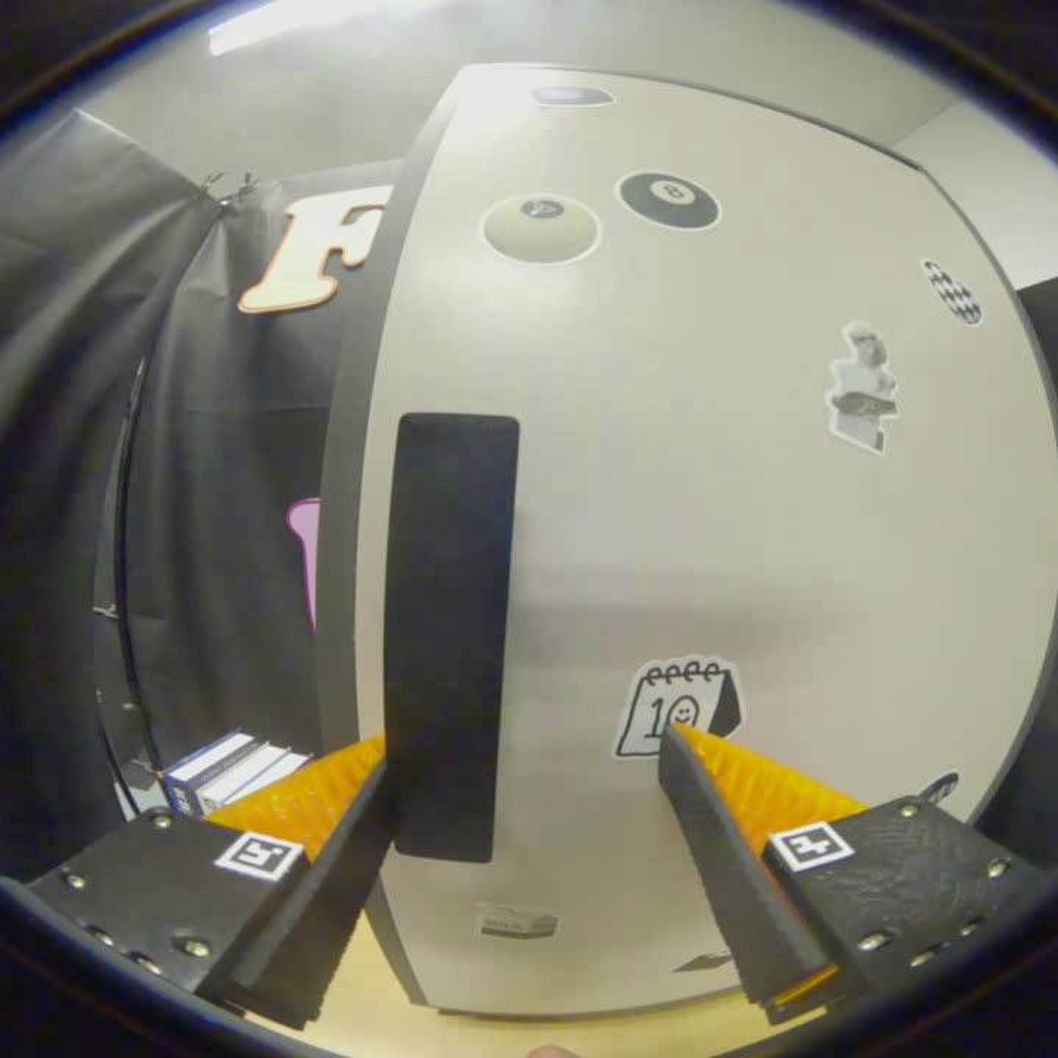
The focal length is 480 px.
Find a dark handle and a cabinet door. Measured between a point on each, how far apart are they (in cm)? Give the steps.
Dark handle: pixel (453, 632), depth ≈ 9.3 cm
Cabinet door: pixel (764, 588), depth ≈ 12.0 cm
Difference across the image ≈ 7.8 cm
Depth difference = 12.0 − 9.3 = 2.7 cm
Total distance = √(difference across the image² + depth difference²) = √(7.8² + 2.7²) = 8.3 cm
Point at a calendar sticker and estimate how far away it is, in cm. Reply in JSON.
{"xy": [678, 709], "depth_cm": 12.1}
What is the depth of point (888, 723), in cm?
12.3
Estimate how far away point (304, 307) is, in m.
0.532
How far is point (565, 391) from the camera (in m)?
0.117
